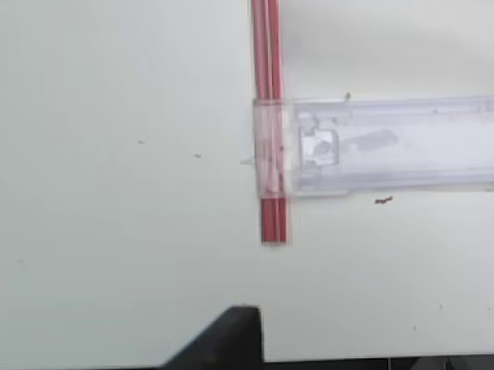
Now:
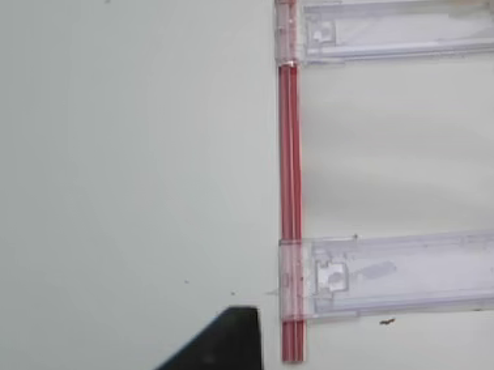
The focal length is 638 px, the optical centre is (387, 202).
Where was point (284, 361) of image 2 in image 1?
[263, 242]
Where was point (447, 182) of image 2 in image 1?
[464, 29]
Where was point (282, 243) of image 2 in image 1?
[258, 104]
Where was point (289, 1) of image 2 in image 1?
out of view
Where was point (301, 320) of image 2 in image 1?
[282, 198]
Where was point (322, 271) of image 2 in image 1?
[306, 139]
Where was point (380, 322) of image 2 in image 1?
[376, 200]
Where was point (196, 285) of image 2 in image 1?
[154, 151]
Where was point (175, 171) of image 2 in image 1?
[115, 0]
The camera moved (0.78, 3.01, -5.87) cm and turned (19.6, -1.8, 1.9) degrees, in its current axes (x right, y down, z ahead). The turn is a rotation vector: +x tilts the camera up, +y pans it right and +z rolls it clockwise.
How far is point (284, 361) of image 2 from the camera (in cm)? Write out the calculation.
Same point in image 1: (263, 242)
Lens distortion: small
With the camera's turn undone = (263, 242) rotated by (-19.6, 1.8, -1.9) degrees = (279, 479)
Parallax in y = 479 - 361 = 118 px
Pixels from centre = 479 - 202 = 277 px
Depth = (focal length * move down - pixels from centre * move ahead) / parallax = (638 * 3.01 - 277 * (-5.87)) / 118 = (1920.38 - (-1625.99)) / 118 = 3546.37 / 118 = 30.1 cm
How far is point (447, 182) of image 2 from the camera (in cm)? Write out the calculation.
Same point in image 1: (464, 29)
Lens distortion: small
With the camera's turn undone = (464, 29) rotated by (-19.6, 1.8, -1.9) degrees = (480, 248)
Parallax in y = 248 - 182 = 66 px
Pixels from centre = 248 - 202 = 46 px
Depth = (focal length * move down - pixels from centre * move ahead) / parallax = (638 * 3.01 - 46 * (-5.87)) / 66 = (1920.38 - (-270.02)) / 66 = 2190.4 / 66 = 33.2 cm
